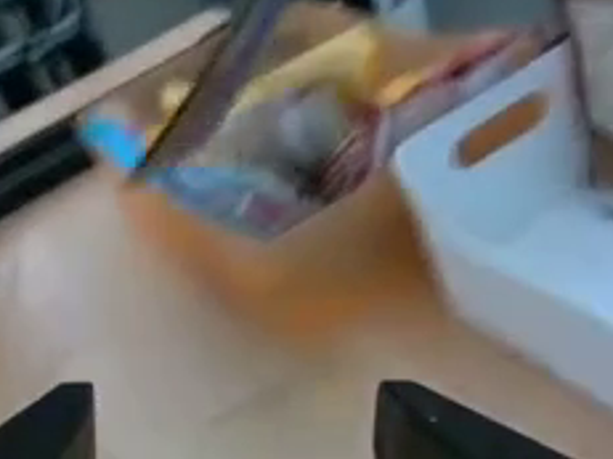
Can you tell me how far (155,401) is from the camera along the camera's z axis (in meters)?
0.422

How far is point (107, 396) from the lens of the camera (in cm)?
43.5

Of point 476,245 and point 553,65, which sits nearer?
point 476,245

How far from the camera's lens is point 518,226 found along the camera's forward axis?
1.476 feet

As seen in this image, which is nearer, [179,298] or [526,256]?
[526,256]

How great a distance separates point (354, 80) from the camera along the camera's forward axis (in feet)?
1.476

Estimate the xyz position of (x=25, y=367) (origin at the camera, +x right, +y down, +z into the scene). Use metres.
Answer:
(-0.162, 0.080, 0.472)

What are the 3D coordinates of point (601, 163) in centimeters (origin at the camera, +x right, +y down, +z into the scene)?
(13.5, -3.0, 43.5)

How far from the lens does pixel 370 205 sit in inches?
16.11

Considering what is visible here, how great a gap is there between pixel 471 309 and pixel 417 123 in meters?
0.087

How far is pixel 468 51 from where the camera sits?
42.3cm

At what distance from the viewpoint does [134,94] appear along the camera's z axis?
60.5cm

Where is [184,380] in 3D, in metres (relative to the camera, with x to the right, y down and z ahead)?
(-0.063, 0.077, 0.430)

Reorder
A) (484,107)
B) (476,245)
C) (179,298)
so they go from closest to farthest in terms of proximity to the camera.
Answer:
(476,245)
(484,107)
(179,298)

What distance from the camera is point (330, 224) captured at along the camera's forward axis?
401mm

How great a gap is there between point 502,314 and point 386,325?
2.60 inches

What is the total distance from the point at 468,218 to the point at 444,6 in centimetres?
250.2

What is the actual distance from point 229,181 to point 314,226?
4.6 centimetres

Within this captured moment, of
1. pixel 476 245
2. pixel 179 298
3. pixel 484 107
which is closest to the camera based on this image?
pixel 476 245

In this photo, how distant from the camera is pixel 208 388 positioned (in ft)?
1.378

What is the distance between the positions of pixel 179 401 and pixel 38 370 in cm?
10.1

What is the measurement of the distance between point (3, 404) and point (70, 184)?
23.8 centimetres
